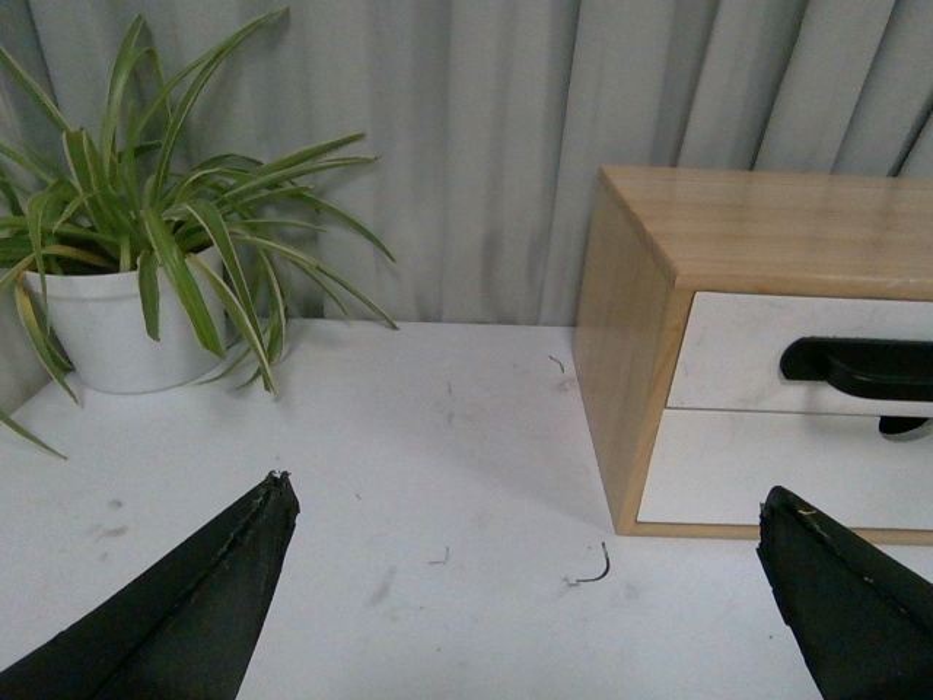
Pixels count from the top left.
Along the tool axis, the drawer located at [729, 350] sits beyond the tool tip by 22 cm.
Seen from the wrist camera, the drawer located at [729, 350] is offset from the fingertips by 15 cm to the right.
